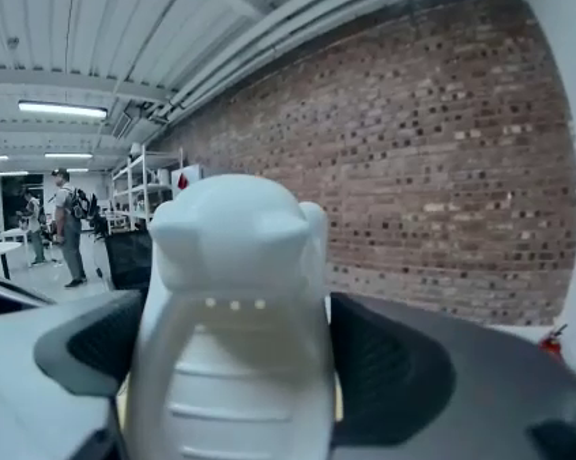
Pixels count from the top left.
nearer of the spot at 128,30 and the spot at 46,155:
the spot at 128,30
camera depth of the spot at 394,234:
1.37m
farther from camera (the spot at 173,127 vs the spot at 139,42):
the spot at 173,127
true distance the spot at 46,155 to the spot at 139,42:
3.67m
